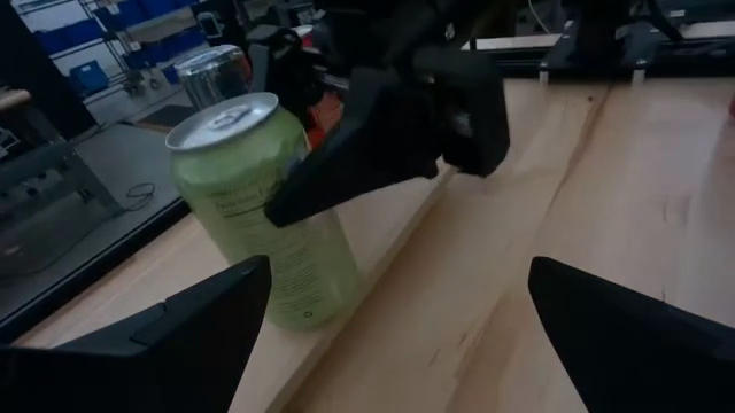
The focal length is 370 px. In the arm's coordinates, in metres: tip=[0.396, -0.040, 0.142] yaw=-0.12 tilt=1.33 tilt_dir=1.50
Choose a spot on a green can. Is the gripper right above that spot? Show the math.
Green can: at (258, 207)
Going straight down, the gripper lands: below the picture
Offset right in the picture ≈ -0.061 m
Offset up in the picture ≈ 0.058 m
Picture right, in the arm's axes = (cos(yaw), sin(yaw)) = (cos(-0.12), sin(-0.12)) = (0.993, -0.120)
Picture up, in the arm's axes = (-sin(yaw), cos(yaw)) = (0.120, 0.993)
Move = offset right · picture right + offset up · picture up = -0.061 · (0.993, -0.120) + 0.058 · (0.120, 0.993) = (-0.054, 0.065) m
Target = tip + move = (0.396, -0.040) + (-0.054, 0.065) = (0.342, 0.025) m
Length of the move = √((-0.054)² + 0.065²) = 0.085 m
Lined up (within 0.02 m)? 0.085 ≥ 0.02, so no
